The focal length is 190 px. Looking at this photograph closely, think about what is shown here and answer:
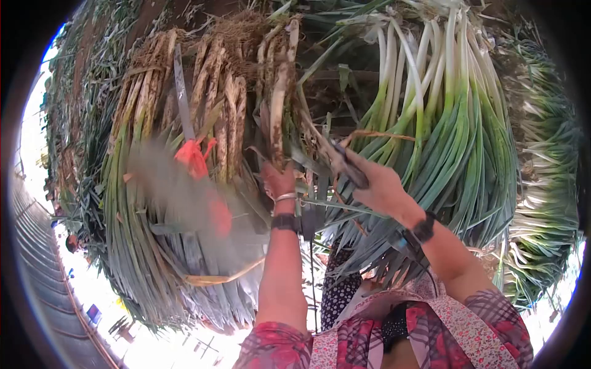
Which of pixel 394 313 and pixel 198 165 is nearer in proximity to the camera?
pixel 394 313

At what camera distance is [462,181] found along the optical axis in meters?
0.36

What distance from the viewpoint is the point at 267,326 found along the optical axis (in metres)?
0.21

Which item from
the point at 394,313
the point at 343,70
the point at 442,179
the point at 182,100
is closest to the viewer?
the point at 394,313

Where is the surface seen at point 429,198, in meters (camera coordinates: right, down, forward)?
(0.303, 0.020, 0.380)

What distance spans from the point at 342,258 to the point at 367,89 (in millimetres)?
692

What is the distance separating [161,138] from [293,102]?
37.4cm

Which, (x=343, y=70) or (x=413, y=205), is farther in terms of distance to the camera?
(x=343, y=70)

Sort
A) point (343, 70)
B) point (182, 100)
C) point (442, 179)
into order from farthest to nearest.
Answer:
point (343, 70) > point (442, 179) > point (182, 100)

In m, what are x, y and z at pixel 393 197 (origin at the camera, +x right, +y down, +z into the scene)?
(0.152, 0.012, 0.292)

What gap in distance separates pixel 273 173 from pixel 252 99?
0.857 feet

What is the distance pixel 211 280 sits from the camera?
401mm

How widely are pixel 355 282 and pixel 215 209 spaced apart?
49.0 centimetres

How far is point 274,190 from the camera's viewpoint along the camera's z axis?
0.43m

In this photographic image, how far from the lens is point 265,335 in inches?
7.65

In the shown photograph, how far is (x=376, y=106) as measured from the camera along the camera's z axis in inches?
17.88

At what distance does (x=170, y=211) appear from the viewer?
0.36 metres

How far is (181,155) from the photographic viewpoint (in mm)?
304

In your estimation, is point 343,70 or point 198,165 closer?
point 198,165

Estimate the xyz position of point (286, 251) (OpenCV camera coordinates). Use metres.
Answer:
(-0.031, 0.120, 0.355)

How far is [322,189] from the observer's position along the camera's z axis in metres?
0.62

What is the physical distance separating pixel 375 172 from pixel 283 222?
20.8 centimetres

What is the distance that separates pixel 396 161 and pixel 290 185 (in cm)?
27.6
